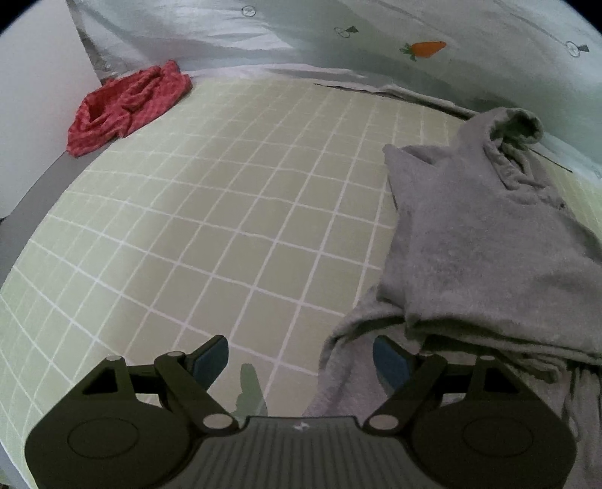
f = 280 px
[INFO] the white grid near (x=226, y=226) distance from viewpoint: 10 inches
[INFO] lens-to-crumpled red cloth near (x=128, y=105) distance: 14 inches
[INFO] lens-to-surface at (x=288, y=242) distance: 9 inches
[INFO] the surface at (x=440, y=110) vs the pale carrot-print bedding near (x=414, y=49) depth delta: 3 inches
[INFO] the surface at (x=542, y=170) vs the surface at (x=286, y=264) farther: The surface at (x=542, y=170)
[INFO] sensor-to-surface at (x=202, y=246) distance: 9 inches
